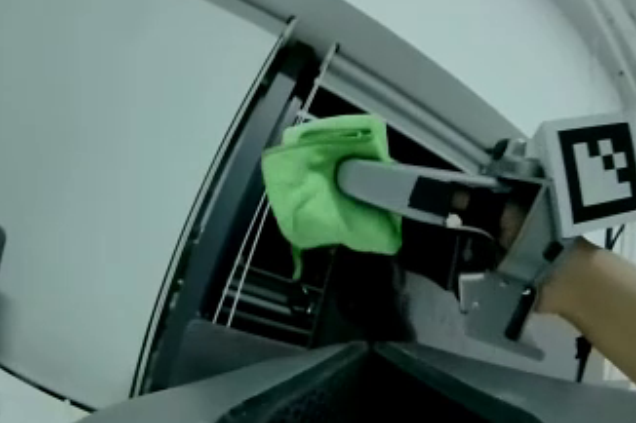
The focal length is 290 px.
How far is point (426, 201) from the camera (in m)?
0.166
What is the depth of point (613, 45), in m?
1.295
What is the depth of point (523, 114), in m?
0.949
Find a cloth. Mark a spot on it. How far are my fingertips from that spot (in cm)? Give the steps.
Where the fingertips would meet: pixel (381, 334), depth ≈ 11.0 cm
Cloth: pixel (315, 190), depth ≈ 19.0 cm
Ahead = object depth - fingertip depth = 19.0 - 11.0 = 8.0 cm
Right of the fingertips ≈ -3.8 cm
Down from the fingertips ≈ -5.9 cm
Straight-line distance = √(ahead² + right² + down²) = √(8.0² + (-3.8)² + (-5.9)²) = 10.6 cm
